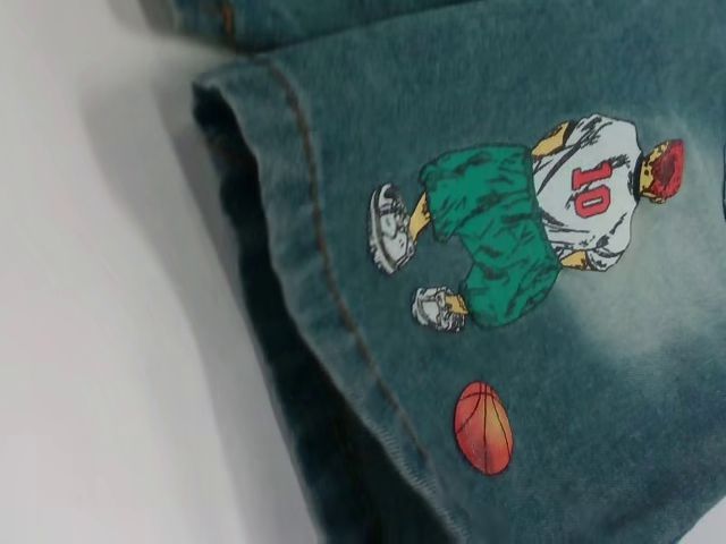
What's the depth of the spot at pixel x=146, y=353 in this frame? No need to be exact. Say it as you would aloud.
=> One hundred sixty millimetres.
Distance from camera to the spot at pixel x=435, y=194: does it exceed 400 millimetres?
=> No.
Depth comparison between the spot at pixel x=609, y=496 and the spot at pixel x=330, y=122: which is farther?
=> The spot at pixel x=609, y=496.
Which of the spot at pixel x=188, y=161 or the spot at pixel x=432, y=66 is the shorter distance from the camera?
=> The spot at pixel x=188, y=161.
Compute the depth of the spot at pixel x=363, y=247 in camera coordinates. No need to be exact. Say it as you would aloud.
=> One hundred ninety-four millimetres.
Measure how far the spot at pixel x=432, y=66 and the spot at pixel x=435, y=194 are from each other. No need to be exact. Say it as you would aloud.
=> Thirty-eight millimetres.
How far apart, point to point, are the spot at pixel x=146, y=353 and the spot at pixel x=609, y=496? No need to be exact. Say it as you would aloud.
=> One hundred sixty-seven millimetres.
